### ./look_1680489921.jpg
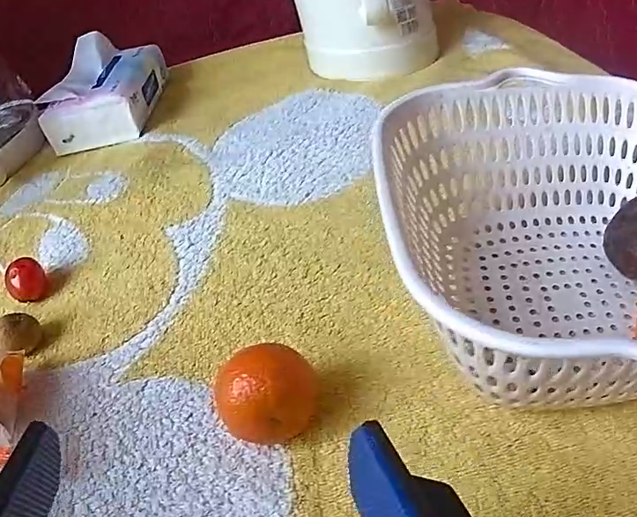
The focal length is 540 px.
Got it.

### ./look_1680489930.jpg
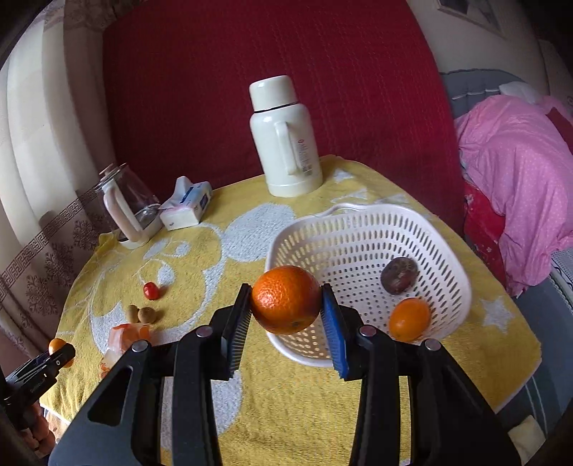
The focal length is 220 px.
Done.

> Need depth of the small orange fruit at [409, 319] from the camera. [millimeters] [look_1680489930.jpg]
157
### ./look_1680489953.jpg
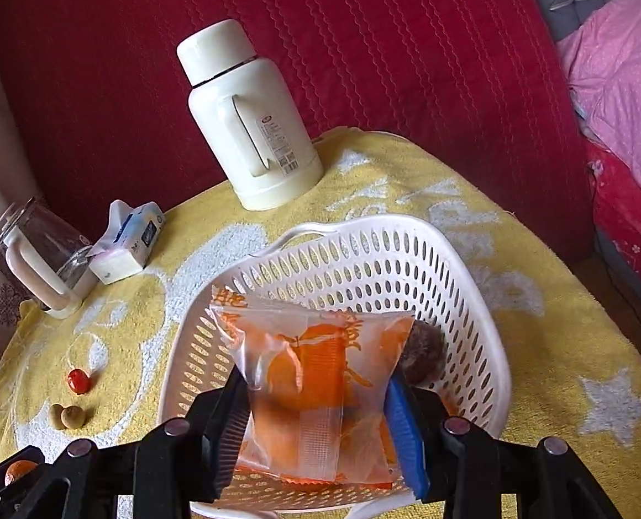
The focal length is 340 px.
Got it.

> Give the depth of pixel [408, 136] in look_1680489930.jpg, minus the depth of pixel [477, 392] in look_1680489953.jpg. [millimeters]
690
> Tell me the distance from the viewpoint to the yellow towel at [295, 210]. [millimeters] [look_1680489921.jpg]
324
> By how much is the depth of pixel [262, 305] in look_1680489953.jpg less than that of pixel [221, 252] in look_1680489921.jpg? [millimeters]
186
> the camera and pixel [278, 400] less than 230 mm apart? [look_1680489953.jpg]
yes
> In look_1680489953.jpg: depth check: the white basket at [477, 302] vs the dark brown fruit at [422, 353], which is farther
dark brown fruit
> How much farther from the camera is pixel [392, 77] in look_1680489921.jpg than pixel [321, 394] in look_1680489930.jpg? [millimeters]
293
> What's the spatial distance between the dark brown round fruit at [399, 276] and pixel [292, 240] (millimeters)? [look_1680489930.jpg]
122
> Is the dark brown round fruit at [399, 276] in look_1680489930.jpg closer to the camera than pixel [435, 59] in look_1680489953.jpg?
yes
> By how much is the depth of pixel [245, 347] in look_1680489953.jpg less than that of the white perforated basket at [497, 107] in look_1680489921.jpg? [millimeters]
147
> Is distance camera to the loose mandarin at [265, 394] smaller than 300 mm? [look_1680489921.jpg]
yes
